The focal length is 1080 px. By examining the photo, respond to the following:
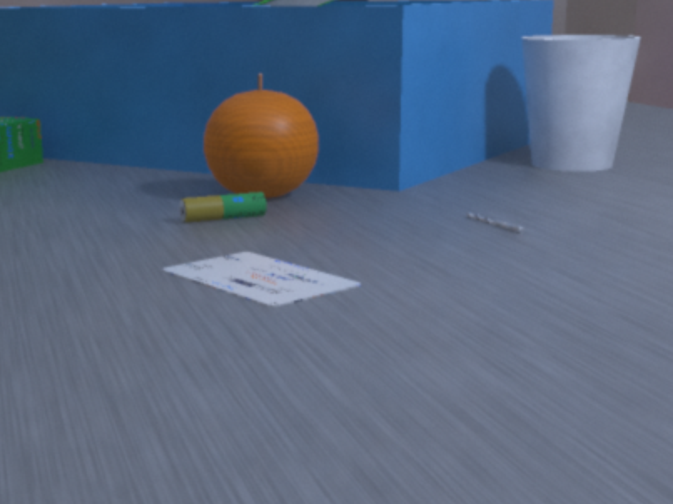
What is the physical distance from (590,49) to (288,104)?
23.3 centimetres

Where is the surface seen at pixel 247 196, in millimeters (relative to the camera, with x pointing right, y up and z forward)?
(-52, 33, 637)

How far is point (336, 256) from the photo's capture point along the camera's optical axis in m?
0.55

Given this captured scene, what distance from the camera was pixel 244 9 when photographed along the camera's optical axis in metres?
0.76

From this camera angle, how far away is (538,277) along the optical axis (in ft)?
1.67

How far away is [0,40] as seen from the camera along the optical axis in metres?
0.87

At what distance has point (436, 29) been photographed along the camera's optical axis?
2.455ft

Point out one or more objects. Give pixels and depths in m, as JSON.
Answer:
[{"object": "cup", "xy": [576, 97], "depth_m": 0.787}, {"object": "battery", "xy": [222, 207], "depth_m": 0.629}, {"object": "card", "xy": [261, 279], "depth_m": 0.500}]

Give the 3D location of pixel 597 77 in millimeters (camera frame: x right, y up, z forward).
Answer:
(183, 123, 782)

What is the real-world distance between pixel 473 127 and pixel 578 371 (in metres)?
0.47

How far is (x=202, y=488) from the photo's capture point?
0.947 ft

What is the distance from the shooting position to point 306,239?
0.59 metres

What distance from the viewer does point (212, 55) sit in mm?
776
